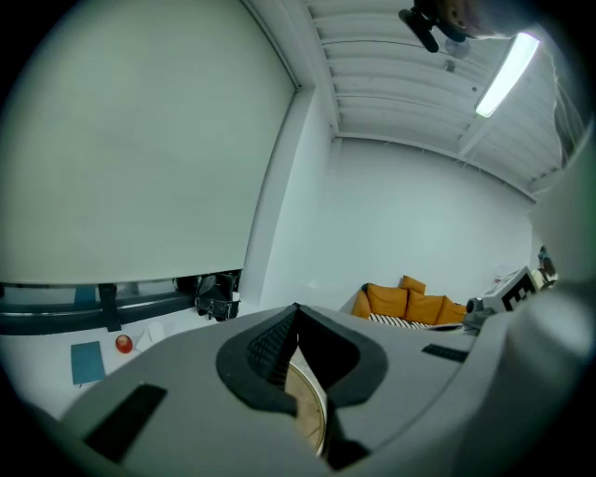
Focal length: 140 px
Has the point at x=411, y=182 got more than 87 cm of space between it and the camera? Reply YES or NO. YES.
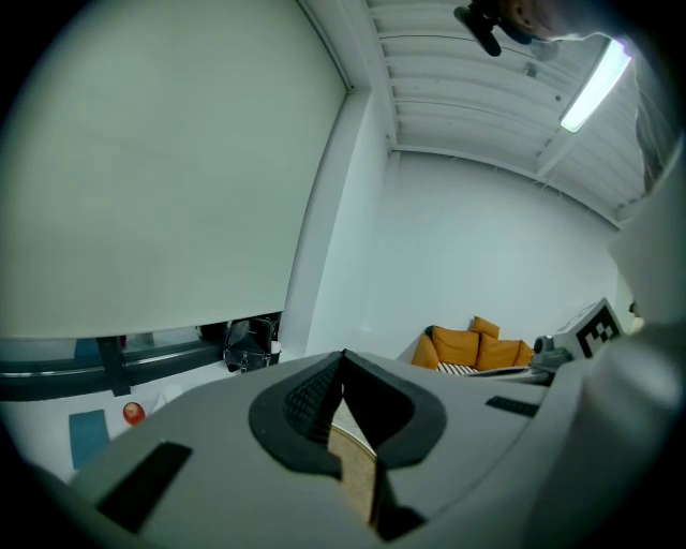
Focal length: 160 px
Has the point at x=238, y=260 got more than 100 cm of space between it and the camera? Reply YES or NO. NO.
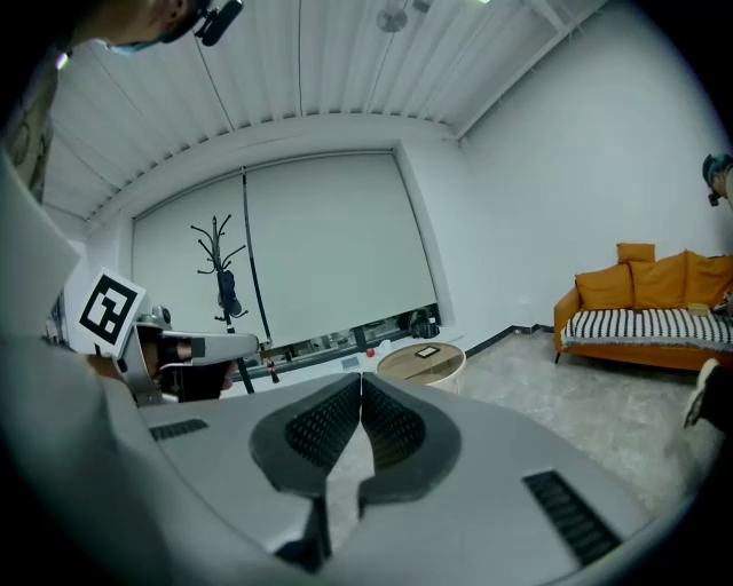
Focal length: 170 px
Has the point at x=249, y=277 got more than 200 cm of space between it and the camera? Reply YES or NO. NO.
